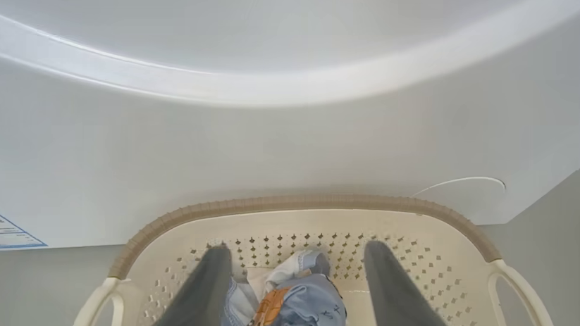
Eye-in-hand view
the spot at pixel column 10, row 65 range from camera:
17.2 cm
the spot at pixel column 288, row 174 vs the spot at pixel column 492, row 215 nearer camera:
the spot at pixel column 288, row 174
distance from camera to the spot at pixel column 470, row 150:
26.2 cm
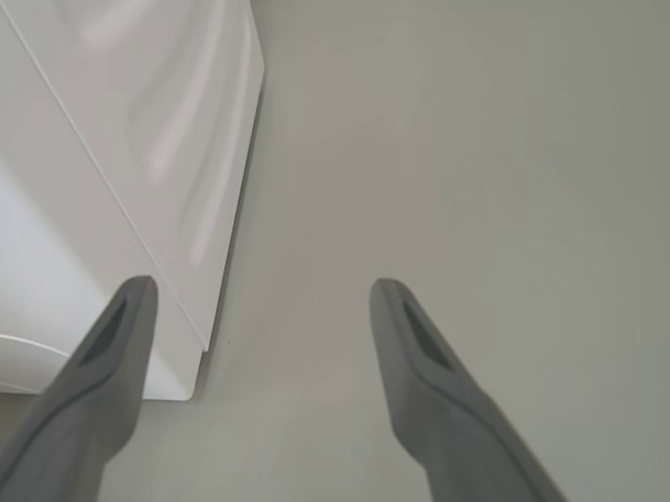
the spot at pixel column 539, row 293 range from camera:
43.0 cm
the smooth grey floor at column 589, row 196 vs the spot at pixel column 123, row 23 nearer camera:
the spot at pixel column 123, row 23
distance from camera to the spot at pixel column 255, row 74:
57.7 cm
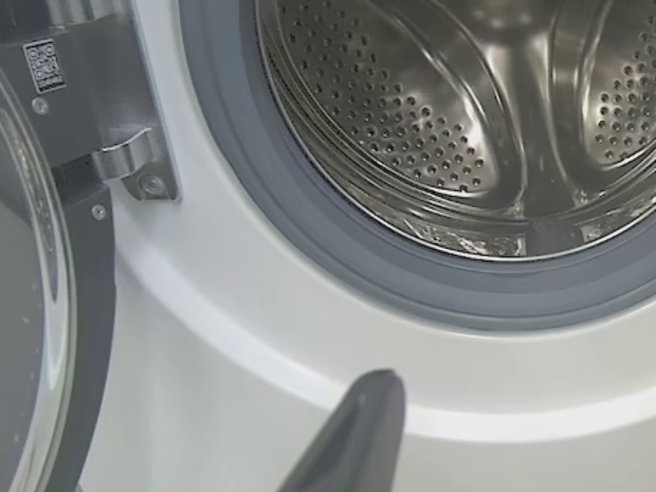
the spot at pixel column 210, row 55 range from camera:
38.0 cm
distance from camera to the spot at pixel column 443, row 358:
44.5 cm
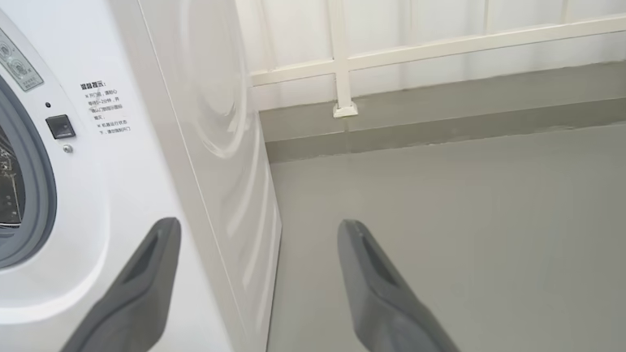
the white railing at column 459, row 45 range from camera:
109.9 cm
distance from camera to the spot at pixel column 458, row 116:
110.9 cm
